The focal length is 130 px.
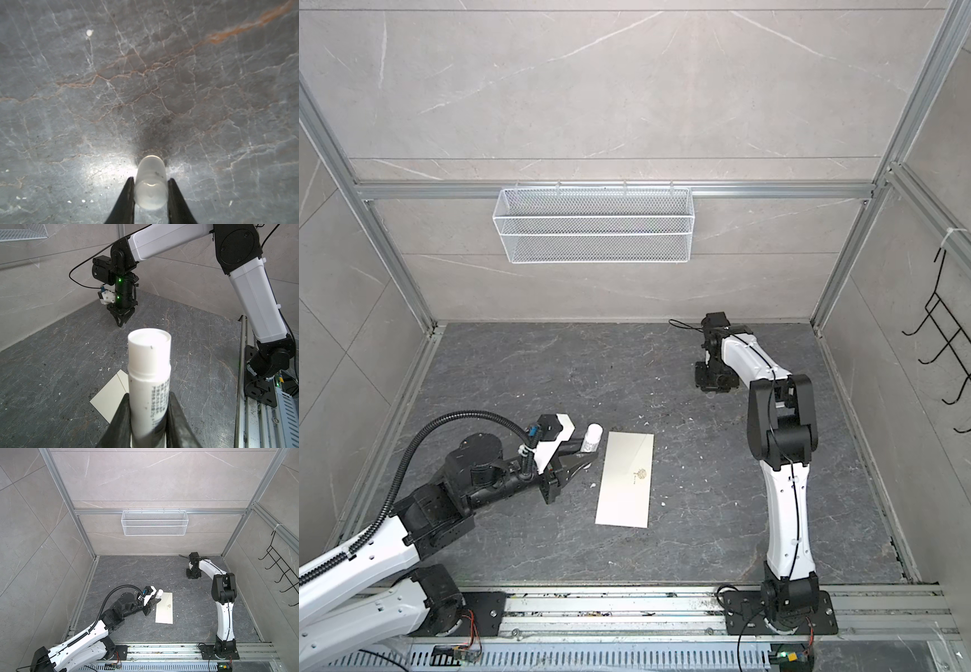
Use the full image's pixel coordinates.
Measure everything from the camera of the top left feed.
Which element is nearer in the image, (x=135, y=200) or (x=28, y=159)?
(x=135, y=200)

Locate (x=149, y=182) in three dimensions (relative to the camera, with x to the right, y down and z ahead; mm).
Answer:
(0, 44, 83)

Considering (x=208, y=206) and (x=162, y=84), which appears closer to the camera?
(x=162, y=84)

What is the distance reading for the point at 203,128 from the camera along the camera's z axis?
98 millimetres

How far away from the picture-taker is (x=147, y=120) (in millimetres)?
98

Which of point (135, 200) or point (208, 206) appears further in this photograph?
point (208, 206)

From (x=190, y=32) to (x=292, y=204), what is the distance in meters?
0.17

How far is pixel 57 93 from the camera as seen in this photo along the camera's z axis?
9.5cm

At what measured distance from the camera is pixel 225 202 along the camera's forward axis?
114 millimetres

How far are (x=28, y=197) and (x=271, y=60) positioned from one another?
22.8 cm

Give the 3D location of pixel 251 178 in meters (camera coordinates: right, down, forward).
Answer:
(0.089, 0.055, 0.108)

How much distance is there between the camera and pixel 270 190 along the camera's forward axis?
0.11 metres

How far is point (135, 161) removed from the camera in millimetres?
107

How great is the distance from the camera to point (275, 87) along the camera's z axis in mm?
90

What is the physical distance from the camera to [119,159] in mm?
107

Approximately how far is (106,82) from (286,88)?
132 mm

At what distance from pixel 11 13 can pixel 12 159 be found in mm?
106

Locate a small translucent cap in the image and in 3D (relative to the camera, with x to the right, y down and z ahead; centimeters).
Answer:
[150,187], at (0.1, 4.7, 8.3)
